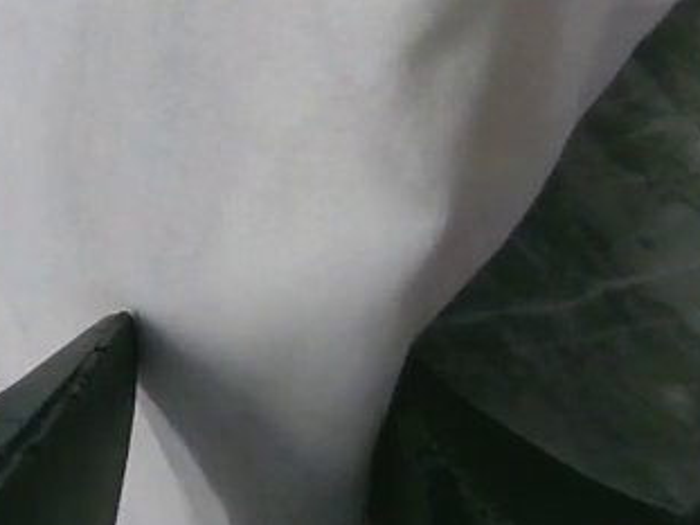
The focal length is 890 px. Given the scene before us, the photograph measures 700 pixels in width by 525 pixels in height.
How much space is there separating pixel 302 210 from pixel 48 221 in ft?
0.207

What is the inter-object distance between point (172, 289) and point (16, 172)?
4.5cm

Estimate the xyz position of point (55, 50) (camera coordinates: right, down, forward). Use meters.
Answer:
(-0.045, -0.033, 0.132)

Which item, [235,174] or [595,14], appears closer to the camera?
[595,14]

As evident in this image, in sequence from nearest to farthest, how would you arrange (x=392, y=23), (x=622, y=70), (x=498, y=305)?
(x=392, y=23) < (x=622, y=70) < (x=498, y=305)

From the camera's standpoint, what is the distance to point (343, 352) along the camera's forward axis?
0.355ft

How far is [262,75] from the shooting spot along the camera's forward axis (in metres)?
0.103

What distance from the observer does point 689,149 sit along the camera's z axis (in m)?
0.108

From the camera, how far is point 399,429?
0.342 ft

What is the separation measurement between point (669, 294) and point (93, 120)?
84 mm

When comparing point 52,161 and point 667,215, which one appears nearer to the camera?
point 667,215

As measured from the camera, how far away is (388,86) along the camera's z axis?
0.297ft

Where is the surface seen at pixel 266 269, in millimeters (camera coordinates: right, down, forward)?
(-10, 1, 110)

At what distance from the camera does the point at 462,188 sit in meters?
0.095

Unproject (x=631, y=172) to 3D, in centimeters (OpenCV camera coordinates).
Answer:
(3.5, -1.1, 11.4)

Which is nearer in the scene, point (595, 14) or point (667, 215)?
point (595, 14)

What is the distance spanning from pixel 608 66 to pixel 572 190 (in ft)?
0.077

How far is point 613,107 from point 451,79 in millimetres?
32

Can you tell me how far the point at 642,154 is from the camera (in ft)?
0.367

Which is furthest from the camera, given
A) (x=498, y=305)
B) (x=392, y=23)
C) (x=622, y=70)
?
(x=498, y=305)

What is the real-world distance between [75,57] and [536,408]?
0.287ft

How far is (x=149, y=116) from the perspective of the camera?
0.396 ft

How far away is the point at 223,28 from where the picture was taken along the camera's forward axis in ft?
0.346
